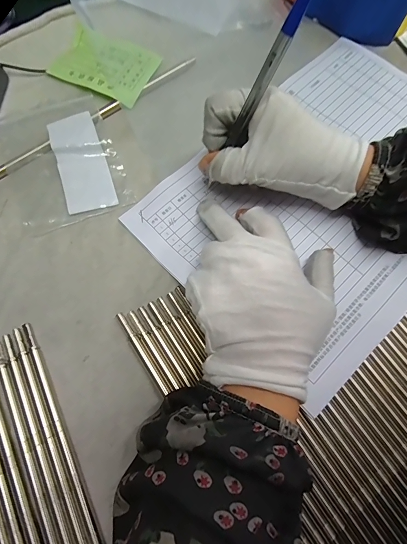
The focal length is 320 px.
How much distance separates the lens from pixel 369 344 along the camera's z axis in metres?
0.22

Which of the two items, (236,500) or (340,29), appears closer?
(236,500)

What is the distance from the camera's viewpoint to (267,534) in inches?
5.83

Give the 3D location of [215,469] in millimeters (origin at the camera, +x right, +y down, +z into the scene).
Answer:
(6, 92, 148)

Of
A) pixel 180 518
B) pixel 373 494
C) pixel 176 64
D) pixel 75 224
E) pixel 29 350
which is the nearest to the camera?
pixel 180 518

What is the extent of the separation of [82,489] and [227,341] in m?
0.14

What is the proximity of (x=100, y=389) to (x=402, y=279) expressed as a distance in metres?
0.23

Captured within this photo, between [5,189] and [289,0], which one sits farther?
[289,0]

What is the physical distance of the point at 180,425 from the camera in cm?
16.3

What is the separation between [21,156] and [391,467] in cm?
36.1

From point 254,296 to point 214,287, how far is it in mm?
24

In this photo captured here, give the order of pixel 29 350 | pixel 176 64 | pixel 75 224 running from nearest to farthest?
1. pixel 29 350
2. pixel 75 224
3. pixel 176 64

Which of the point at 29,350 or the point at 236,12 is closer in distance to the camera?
the point at 29,350

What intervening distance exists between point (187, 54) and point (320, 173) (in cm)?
19.7

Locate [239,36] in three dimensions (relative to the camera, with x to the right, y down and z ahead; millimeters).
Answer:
(36, -235, 316)

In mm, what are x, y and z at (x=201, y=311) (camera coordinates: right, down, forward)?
(-1, 24, 189)

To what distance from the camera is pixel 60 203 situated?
0.851 feet

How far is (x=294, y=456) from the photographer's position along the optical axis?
0.16 m

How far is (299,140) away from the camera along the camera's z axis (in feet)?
0.68

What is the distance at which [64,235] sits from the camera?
0.25m

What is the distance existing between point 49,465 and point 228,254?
0.587ft

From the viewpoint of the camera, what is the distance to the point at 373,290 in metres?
0.23

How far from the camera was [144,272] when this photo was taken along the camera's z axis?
0.25 metres
